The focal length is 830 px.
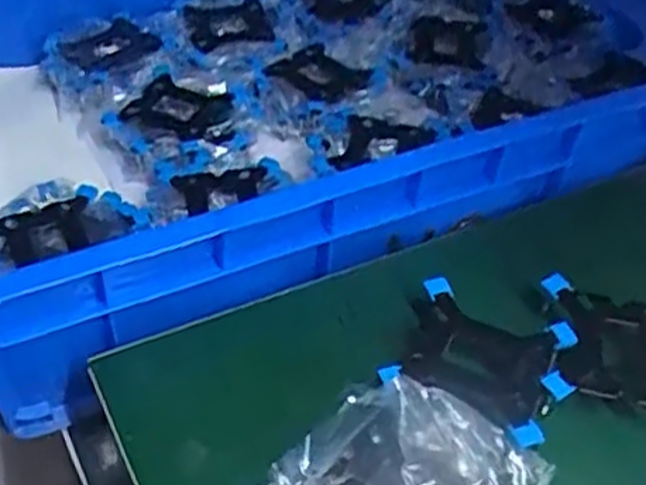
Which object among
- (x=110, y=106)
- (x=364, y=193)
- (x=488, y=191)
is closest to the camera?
(x=364, y=193)

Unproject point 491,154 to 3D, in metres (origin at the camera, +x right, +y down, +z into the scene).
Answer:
(0.107, -0.056, 0.543)

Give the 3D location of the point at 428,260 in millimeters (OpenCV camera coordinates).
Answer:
(67, 12, 545)

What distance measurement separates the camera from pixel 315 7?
758mm

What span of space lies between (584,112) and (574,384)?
19.1cm

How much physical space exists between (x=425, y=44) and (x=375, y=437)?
0.413m

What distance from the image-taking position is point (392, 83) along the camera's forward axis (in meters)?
0.716

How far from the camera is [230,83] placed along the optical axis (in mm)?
675

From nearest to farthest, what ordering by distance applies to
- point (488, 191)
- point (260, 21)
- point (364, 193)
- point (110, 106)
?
point (364, 193) < point (488, 191) < point (110, 106) < point (260, 21)

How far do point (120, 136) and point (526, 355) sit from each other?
35.5 cm

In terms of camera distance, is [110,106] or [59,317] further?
[110,106]

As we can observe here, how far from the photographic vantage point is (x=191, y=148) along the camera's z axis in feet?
2.038

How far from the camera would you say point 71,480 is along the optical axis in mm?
829

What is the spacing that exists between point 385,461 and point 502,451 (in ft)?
0.191

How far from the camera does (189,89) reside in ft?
2.213

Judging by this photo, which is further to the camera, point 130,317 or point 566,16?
point 566,16

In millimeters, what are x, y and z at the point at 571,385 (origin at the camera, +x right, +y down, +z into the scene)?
(132, 77, 450)

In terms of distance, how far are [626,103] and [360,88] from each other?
205mm

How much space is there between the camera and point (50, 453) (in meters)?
0.820

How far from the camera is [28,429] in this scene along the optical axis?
0.512 metres

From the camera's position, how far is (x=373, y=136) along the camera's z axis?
0.640 meters

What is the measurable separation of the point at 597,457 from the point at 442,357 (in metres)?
0.097

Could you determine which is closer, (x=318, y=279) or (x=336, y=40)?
(x=318, y=279)
